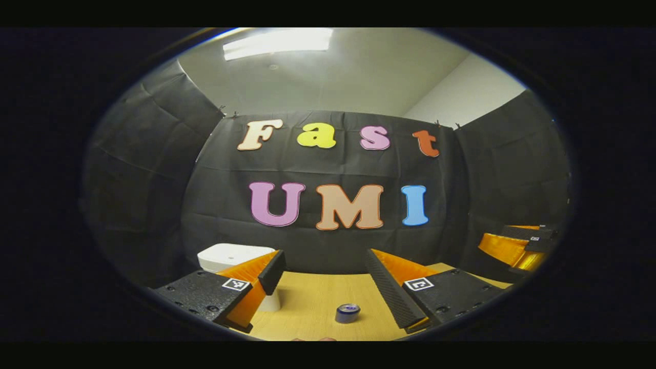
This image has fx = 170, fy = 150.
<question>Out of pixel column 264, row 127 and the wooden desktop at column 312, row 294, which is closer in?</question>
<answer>The closer one is the wooden desktop at column 312, row 294.</answer>
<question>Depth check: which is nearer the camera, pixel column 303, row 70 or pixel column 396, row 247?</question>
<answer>It's pixel column 396, row 247.</answer>
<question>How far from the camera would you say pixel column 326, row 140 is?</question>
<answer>It's roughly 90.9 centimeters from the lens.</answer>
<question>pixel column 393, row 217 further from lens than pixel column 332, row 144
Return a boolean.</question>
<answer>false</answer>
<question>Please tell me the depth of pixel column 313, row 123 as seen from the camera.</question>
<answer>I'd estimate 96.0 centimeters.</answer>
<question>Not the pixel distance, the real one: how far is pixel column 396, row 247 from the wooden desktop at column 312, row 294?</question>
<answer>~51.0 centimeters</answer>
